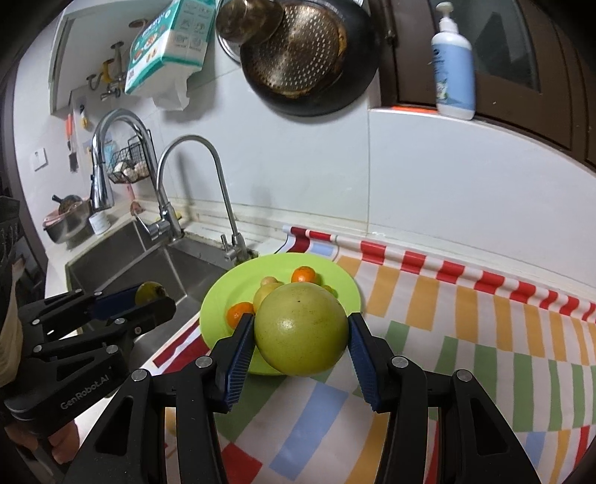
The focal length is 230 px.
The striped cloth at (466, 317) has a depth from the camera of 257 mm.
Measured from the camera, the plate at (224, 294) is 328 mm away.
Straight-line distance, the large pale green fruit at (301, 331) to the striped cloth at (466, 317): 290 mm.
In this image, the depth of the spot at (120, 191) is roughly 795 mm.
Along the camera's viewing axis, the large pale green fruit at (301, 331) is 95 mm out.
